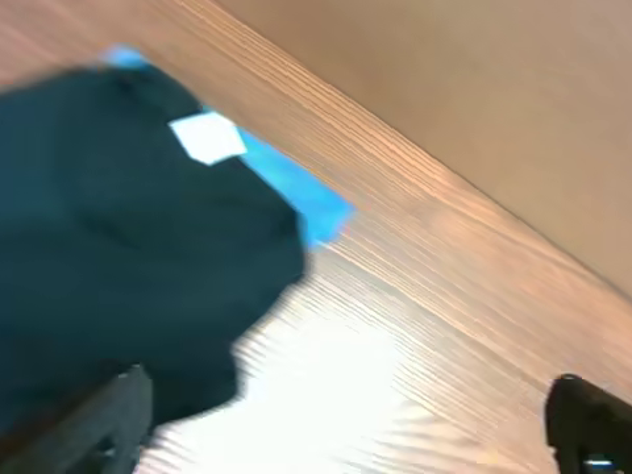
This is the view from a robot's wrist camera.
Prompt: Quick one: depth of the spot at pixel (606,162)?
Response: I'd say 378 mm.

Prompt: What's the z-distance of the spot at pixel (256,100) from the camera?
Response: I'd estimate 457 mm.

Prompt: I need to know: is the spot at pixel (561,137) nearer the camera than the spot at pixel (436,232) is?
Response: yes

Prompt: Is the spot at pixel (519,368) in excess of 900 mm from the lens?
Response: no

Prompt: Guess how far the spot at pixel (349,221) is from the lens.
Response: The spot at pixel (349,221) sits about 449 mm away.

